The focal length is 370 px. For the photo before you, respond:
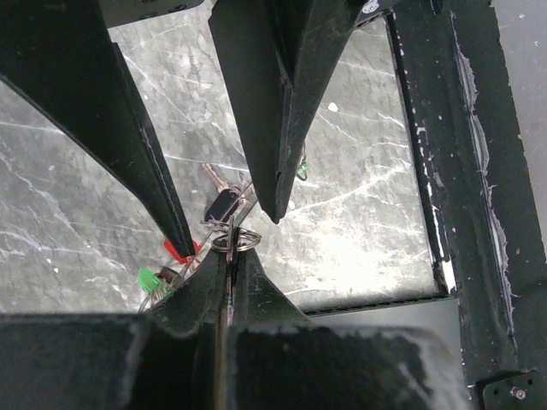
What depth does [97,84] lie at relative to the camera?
0.065 meters

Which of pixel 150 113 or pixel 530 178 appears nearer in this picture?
pixel 150 113

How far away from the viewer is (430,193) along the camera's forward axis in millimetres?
392

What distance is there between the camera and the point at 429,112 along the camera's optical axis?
0.393m

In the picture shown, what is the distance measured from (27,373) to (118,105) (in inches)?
2.15

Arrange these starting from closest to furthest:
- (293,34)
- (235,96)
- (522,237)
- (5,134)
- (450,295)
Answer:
(293,34), (235,96), (5,134), (450,295), (522,237)

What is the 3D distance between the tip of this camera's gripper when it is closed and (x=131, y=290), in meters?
0.230

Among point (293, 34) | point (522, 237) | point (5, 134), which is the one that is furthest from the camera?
point (522, 237)

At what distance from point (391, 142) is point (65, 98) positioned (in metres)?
0.362

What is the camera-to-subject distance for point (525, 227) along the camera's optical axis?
407 millimetres

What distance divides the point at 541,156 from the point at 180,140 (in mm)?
384

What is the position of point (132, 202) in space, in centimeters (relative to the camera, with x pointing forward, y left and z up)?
(33.8, 13.2, 0.2)

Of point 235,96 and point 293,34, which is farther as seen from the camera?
point 235,96

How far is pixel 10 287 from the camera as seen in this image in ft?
1.041

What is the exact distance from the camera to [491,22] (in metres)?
0.404

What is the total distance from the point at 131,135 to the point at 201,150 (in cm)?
27.6

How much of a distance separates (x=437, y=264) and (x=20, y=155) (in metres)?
0.422

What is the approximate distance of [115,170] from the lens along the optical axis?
0.277 feet

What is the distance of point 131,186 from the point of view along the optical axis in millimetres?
91

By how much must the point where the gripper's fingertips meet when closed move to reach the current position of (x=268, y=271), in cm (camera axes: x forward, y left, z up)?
(21.2, -1.0, -4.6)

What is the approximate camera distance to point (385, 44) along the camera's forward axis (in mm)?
386

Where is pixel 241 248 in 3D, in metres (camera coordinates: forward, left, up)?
(0.131, 0.012, -0.015)

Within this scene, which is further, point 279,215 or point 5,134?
point 5,134

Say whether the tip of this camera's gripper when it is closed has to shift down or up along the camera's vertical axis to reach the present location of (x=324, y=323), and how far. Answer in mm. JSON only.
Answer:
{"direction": "down", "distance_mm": 92}

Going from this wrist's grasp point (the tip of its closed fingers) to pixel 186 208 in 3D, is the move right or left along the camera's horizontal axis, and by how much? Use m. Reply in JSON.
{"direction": "left", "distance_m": 0.068}

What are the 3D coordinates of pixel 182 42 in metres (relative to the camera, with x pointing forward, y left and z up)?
(0.348, 0.087, 0.156)

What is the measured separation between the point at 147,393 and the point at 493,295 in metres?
0.448
